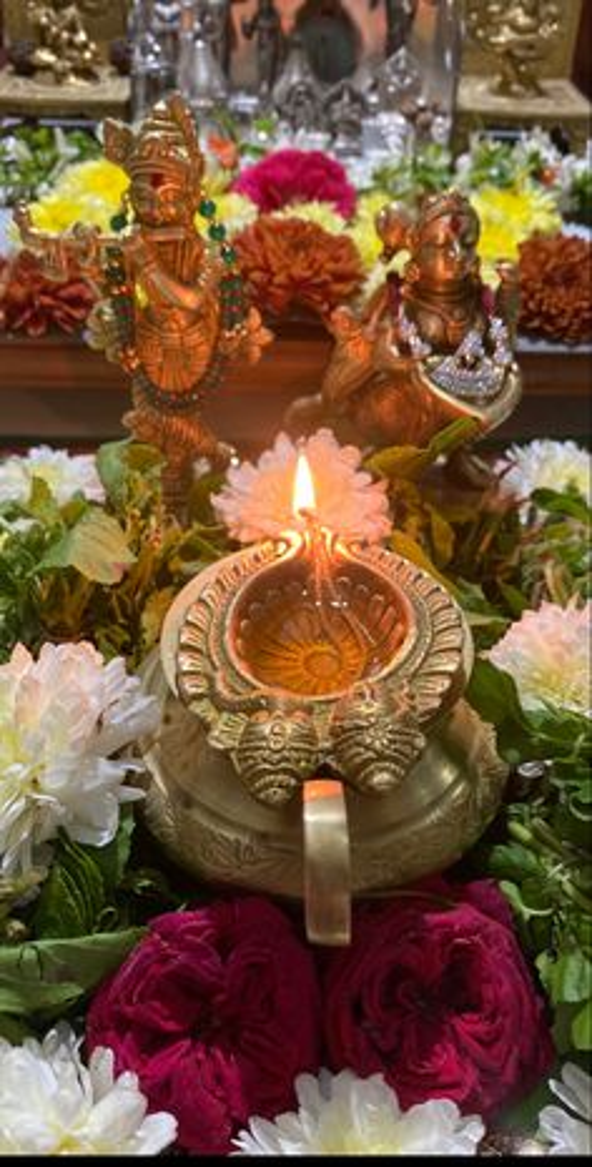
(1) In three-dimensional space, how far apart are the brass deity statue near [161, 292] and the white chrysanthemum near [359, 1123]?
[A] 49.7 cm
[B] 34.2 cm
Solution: [B]
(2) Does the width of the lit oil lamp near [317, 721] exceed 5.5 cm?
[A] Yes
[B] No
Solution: [A]
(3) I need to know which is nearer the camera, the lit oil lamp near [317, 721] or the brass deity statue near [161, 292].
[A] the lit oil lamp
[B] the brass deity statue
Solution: [A]
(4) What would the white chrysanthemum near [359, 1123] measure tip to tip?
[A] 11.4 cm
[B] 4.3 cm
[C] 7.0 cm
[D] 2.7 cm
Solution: [C]
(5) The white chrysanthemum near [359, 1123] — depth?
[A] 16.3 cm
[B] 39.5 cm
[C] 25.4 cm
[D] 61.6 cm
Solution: [D]
